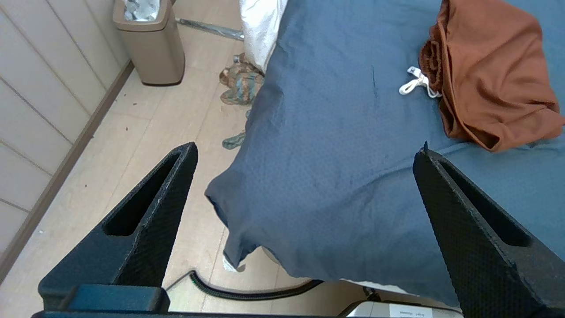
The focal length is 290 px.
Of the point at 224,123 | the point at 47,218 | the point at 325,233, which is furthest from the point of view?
the point at 224,123

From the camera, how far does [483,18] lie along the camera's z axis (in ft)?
1.55

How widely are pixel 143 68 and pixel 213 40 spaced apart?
1.258 ft

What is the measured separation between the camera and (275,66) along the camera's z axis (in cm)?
49.7

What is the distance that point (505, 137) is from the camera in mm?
422

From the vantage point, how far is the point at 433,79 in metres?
0.48

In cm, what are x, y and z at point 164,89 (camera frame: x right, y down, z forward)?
(-45.3, -28.2, 108.4)

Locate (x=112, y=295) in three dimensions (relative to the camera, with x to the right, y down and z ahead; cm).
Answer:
(-3.8, 2.9, 6.2)

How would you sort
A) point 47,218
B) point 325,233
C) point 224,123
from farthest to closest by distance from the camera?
point 224,123 > point 47,218 > point 325,233

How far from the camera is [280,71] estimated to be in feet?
1.58

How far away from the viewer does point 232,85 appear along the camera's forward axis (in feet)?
3.84

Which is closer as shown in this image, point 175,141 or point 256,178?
point 256,178

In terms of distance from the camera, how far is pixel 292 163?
40.8cm

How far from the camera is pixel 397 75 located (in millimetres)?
482

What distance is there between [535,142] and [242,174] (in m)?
0.45

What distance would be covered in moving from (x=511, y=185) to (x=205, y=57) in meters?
1.16

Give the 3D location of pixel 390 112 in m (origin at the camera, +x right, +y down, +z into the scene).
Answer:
(0.166, -0.080, 0.443)

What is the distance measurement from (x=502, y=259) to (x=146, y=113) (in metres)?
1.10

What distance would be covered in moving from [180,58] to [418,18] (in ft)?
2.74

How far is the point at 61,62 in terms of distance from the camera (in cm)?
69.5

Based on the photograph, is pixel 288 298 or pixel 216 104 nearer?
pixel 288 298

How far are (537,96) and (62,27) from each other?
0.97 metres

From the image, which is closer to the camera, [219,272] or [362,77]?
[362,77]
